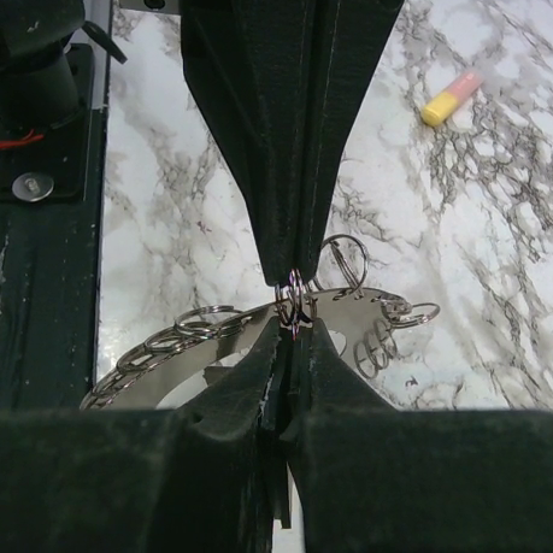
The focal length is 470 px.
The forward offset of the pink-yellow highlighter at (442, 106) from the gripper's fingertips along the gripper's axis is 13.7 inches.
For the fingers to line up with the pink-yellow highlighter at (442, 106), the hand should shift 5.1 inches right.
